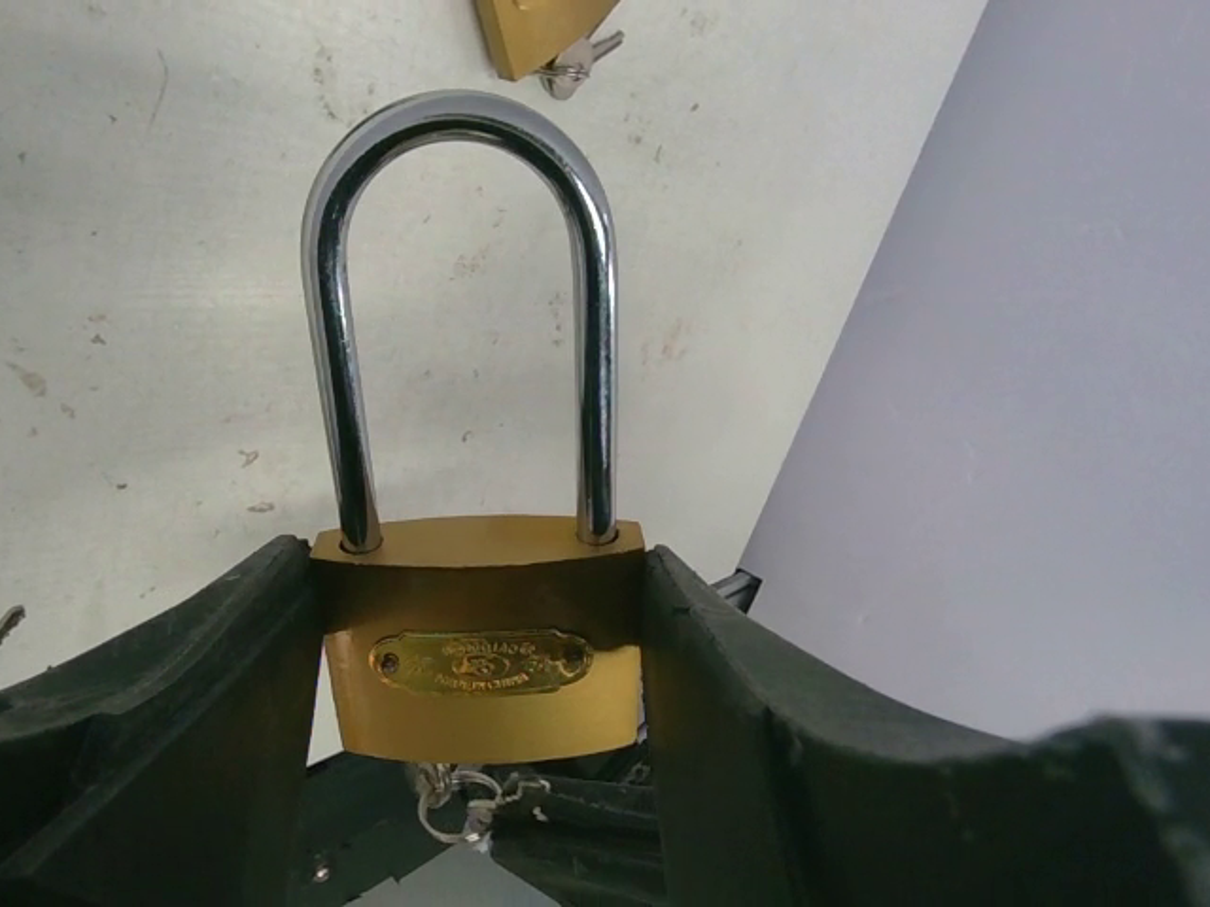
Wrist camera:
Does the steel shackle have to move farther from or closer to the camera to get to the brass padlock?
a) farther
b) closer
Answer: b) closer
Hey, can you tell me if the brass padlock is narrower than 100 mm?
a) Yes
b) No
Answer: a) Yes
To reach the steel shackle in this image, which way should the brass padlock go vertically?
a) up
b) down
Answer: a) up
